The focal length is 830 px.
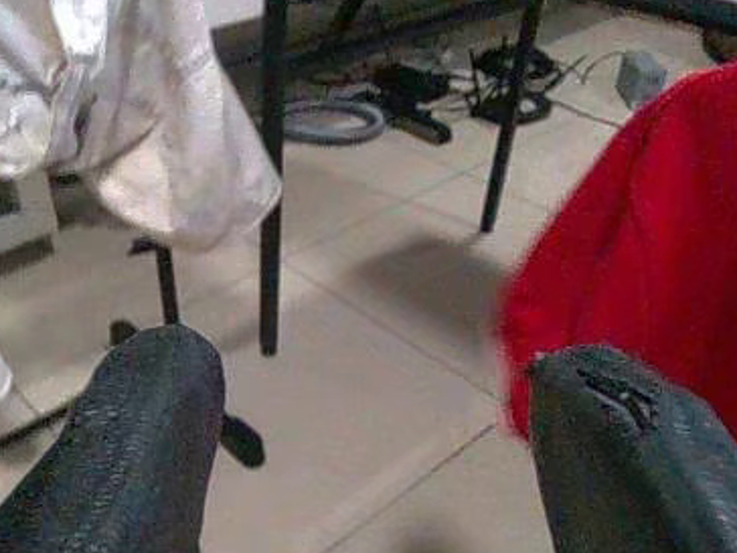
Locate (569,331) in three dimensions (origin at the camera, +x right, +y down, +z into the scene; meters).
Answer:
(0.109, 0.031, 0.456)

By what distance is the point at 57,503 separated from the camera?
6.2 cm

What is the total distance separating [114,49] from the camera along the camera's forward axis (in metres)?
0.82

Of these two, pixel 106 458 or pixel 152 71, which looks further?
pixel 152 71

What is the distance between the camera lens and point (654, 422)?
7.6 cm

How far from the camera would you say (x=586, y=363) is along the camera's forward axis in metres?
0.09

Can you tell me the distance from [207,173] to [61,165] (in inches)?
6.11

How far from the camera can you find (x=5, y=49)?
0.83 metres

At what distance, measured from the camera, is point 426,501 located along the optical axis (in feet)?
3.54

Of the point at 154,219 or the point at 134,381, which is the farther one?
the point at 154,219

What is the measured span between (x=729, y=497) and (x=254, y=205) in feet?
2.98

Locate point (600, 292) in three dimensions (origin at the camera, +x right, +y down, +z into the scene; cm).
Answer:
(11.5, 0.9, 41.9)

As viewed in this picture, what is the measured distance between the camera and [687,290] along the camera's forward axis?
388mm

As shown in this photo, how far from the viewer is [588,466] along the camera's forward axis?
0.08m

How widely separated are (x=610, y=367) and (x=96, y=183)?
92.0 centimetres

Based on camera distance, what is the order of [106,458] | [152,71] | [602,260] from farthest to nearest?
1. [152,71]
2. [602,260]
3. [106,458]

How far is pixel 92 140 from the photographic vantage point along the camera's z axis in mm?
871

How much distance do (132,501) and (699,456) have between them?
48 millimetres

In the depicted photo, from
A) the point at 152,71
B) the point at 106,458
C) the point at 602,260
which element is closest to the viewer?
the point at 106,458

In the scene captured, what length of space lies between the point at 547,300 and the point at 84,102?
559 millimetres

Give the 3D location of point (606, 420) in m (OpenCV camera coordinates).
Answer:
(0.023, 0.014, 0.080)
